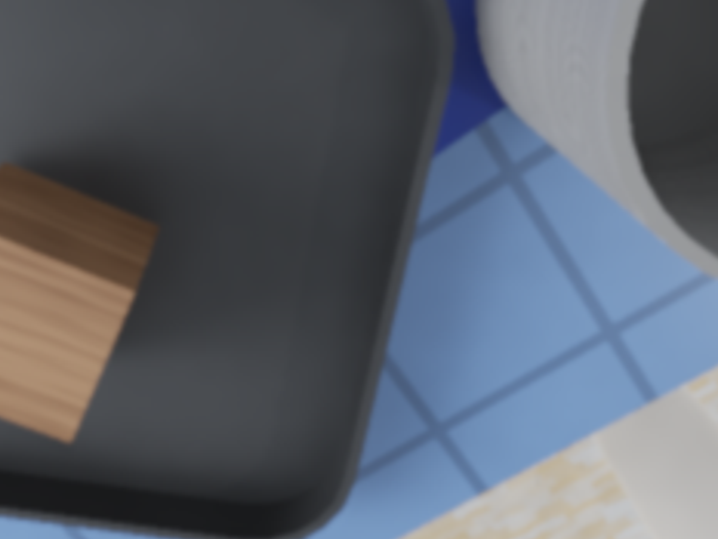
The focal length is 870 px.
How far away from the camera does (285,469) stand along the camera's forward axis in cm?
26.4

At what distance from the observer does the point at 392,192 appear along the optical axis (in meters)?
0.233

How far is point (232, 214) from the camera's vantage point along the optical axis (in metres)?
0.232

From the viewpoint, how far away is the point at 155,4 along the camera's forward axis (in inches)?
8.26

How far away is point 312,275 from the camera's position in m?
0.241

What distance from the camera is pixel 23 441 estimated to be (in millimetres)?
253

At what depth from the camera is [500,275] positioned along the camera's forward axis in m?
0.249

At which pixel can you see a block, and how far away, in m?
(26, 300), 0.190 m

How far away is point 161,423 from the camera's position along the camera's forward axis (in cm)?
25.5
